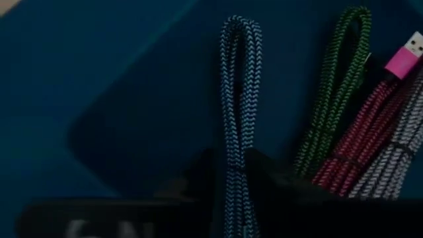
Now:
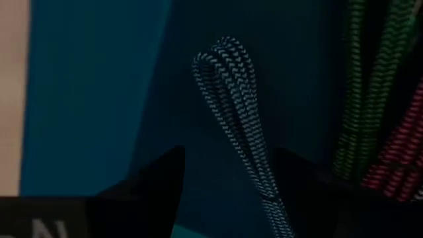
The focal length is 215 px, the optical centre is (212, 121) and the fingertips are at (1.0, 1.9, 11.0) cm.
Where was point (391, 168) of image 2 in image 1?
[340, 163]
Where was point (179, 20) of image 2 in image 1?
out of view
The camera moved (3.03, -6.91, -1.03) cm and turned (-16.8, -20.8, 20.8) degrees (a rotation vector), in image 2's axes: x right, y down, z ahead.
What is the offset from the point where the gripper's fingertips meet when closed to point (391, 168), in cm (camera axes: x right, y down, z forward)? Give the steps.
Match in image 1: (340, 163)
Lens distortion: small
Corrected for the turn = (340, 163) rotated by (16.8, 20.8, -20.8) degrees = (484, 17)
Parallax in y = 17 - 168 = -151 px
Pixels from centre = 17 - 121 = -104 px
Depth = (focal length * move down - pixels from centre * move ahead) / parallax = (215 * (-6.91) - (-104) * (-1.03)) / (-151) = (-1485.65 - 107.12) / (-151) = -1592.77 / (-151) = 10.5 cm
Right of the camera = (x - centre x) * depth / focal length = (391 - 212) * 10.5 / 215 = 8.7 cm
Down from the camera = (y - centre y) * depth / focal length = (168 - 121) * 10.5 / 215 = 2.3 cm
Offset = (right, down, depth) - fingertips = (8.7, 2.3, 10.5) - (1.0, 1.9, 11.0) = (7.7, 0.4, -0.5) cm
Would closing now pinch that exact spot? no
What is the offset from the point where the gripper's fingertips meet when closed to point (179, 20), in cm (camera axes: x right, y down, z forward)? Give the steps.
Match in image 1: out of view, so can't triangulate
Depth ≈ 11.0 cm
Right of the camera = (x - centre x) * depth / focal length = (179 - 212) * 11.0 / 215 = -1.7 cm
Down from the camera = (y - centre y) * depth / focal length = (20 - 121) * 11.0 / 215 = -5.2 cm
Offset = (right, down, depth) - fingertips = (-1.7, -5.2, 11.0) - (1.0, 1.9, 11.0) = (-2.7, -7.1, 0.0) cm
Would closing now pinch that exact spot? no
